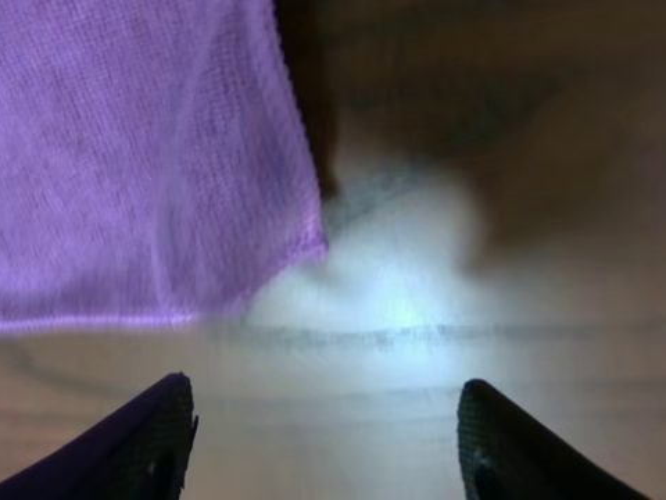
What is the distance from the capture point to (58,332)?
0.506 ft

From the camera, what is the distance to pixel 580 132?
0.315 feet

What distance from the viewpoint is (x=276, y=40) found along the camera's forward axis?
0.10 meters

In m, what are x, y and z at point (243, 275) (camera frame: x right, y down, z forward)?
(-0.025, 0.007, 0.127)

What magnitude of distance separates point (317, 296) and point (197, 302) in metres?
0.04

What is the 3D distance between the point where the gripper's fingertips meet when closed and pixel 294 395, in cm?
5.1

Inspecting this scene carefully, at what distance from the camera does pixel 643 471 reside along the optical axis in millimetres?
128

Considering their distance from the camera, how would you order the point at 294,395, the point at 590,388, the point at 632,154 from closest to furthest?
the point at 632,154 < the point at 590,388 < the point at 294,395

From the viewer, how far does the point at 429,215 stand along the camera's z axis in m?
0.11

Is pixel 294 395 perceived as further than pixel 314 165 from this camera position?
Yes

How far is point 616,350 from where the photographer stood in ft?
0.38

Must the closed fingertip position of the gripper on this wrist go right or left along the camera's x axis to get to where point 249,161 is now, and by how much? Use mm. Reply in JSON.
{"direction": "left", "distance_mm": 19}

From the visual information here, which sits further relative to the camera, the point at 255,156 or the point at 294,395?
the point at 294,395

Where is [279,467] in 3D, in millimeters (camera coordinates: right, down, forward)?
(-19, 77, 159)

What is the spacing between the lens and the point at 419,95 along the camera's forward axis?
0.326ft

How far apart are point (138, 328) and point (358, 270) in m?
0.08

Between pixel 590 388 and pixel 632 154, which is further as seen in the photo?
pixel 590 388

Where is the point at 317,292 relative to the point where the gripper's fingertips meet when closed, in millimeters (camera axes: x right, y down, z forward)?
(-3, -23, 31)

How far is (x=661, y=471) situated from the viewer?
0.13 m

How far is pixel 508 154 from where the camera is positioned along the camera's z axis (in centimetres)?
10.1

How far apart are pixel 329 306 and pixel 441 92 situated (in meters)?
0.06

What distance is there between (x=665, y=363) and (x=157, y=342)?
0.475ft

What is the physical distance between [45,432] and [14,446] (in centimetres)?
2.3

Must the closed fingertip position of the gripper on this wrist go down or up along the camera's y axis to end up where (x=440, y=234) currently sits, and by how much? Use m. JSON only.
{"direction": "up", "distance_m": 0.038}

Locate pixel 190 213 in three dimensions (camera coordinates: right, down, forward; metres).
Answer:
(-0.039, -0.010, 0.122)

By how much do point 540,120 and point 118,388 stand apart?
15.7 cm

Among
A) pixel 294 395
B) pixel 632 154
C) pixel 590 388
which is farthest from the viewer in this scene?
pixel 294 395
